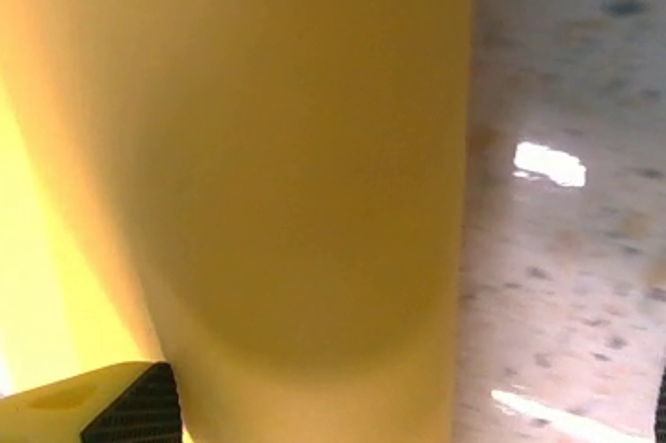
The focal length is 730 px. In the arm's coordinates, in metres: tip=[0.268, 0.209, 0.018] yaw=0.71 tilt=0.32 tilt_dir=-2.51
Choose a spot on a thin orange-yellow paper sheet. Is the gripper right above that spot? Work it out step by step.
Thin orange-yellow paper sheet: pixel (276, 248)
Where the gripper would land: (428, 374)
Error right in the image: about -0.015 m
Error up in the image: about 0.023 m
Image right, in the arm's axes = (cos(yaw), sin(yaw)) = (cos(0.71), sin(0.71)) = (0.758, 0.652)
Image up, in the arm's axes = (-sin(yaw), cos(yaw)) = (-0.652, 0.758)
Move = error right * image right + error up * image up = -0.015 * (0.758, 0.652) + 0.023 * (-0.652, 0.758) = (-0.026, 0.008) m
New position = tip + move = (0.268, 0.209) + (-0.026, 0.008) = (0.242, 0.217) m
Length of the move = sqrt((-0.026)^2 + 0.008^2) = 0.027 m
Lined up (within 0.02 m)? 0.027 >= 0.02, so no
